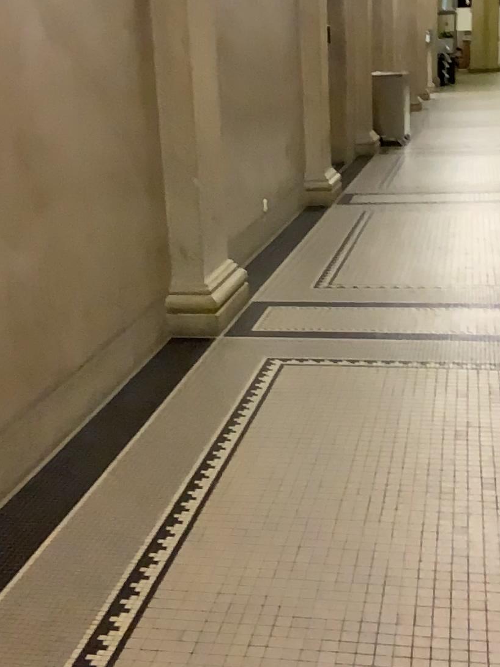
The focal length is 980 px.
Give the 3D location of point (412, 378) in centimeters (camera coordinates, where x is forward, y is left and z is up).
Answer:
(423, -70, -19)

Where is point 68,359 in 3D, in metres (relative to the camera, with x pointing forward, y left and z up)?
(3.80, 0.70, -0.10)

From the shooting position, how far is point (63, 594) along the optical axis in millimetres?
2687

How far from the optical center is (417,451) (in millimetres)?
3489

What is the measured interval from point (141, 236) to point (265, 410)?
1219mm

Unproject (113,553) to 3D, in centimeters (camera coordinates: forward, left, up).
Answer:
(291, 40, -64)

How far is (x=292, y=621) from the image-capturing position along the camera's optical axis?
2.51 meters

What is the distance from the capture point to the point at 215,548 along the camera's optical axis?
2.91 meters

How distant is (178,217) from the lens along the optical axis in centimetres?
490

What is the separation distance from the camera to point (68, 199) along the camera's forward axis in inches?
148

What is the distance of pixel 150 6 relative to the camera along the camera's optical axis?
181 inches

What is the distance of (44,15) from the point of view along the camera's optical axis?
3485mm

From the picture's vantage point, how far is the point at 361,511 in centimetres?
308
